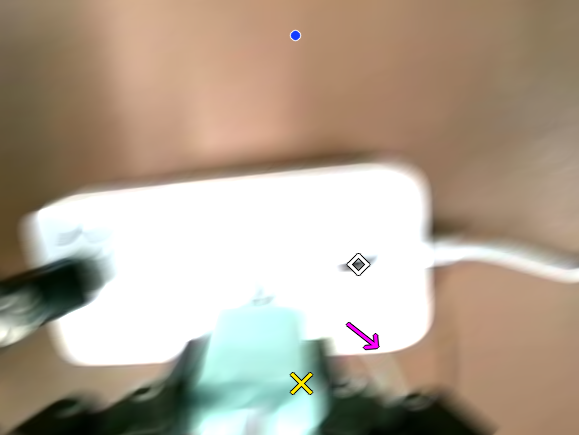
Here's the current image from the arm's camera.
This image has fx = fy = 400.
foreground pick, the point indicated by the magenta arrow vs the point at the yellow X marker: The point at the yellow X marker.
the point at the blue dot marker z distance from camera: 7 inches.
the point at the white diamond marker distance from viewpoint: 7 inches.
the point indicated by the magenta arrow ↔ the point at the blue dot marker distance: 6 inches.
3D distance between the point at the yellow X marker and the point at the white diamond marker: 3 inches.
